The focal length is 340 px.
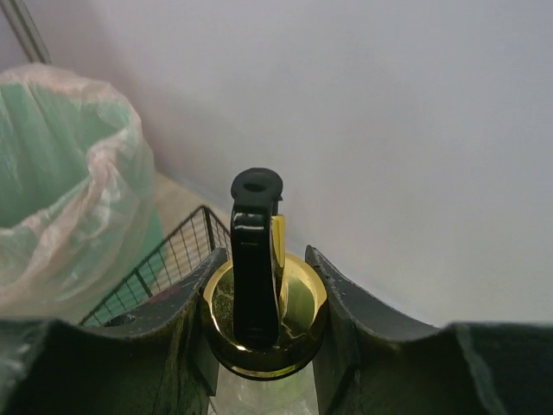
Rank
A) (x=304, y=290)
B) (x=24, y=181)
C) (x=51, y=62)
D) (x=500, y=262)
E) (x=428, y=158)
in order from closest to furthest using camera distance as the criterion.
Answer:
(x=304, y=290) → (x=428, y=158) → (x=500, y=262) → (x=24, y=181) → (x=51, y=62)

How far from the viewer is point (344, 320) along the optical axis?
0.248 ft

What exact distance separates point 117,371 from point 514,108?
33.0 centimetres

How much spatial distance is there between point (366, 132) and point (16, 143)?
41.7 centimetres

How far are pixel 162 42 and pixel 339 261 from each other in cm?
42.0

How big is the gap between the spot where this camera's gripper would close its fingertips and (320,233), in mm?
392

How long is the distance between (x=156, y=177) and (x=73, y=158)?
0.785 feet

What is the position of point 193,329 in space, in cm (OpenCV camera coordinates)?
(-2.1, 3.1, 8.8)

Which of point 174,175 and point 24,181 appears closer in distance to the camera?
point 24,181

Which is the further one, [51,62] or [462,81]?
[51,62]

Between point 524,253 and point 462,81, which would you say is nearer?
point 462,81

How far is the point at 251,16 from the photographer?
14.33 inches

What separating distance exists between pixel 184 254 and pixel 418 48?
44.0cm

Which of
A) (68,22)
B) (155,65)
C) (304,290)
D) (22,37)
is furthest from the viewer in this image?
(22,37)

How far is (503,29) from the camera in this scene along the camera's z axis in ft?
0.809

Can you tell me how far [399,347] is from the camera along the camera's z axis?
4.4 centimetres

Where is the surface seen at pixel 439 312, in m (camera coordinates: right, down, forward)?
(0.234, 0.147, 0.483)

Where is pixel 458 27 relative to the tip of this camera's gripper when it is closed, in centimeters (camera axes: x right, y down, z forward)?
(14.6, -16.3, 11.2)

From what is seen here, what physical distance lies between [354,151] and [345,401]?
0.349 m

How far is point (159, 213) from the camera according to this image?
2.018 ft

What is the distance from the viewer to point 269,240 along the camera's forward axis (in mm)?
88

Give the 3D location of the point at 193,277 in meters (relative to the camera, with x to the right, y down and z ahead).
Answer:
(-0.027, 0.021, 0.109)

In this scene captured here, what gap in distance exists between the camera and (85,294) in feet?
1.127

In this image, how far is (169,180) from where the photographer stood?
672 millimetres

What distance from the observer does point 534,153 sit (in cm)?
28.5

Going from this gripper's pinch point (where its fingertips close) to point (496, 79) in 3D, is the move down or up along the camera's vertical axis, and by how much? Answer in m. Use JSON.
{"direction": "up", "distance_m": 0.125}

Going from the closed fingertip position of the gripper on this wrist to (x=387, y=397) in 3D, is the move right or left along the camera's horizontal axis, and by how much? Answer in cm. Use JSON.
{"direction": "right", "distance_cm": 2.2}
